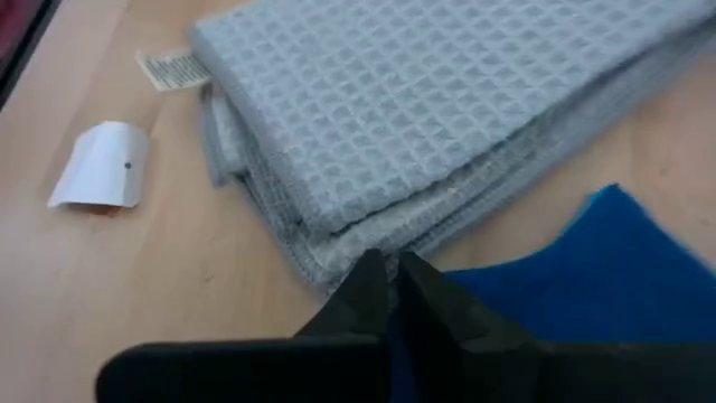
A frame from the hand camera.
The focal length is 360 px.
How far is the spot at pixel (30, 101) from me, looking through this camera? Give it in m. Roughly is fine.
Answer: 0.19m from the camera.
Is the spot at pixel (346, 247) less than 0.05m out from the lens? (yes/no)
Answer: no
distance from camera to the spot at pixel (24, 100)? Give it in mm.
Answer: 188mm, roughly.
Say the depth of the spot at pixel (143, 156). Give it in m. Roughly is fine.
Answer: The camera is 0.16m from the spot at pixel (143, 156).
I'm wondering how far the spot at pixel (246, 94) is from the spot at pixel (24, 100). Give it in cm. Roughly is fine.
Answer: Roughly 14cm.
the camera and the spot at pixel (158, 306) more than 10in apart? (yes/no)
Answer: no
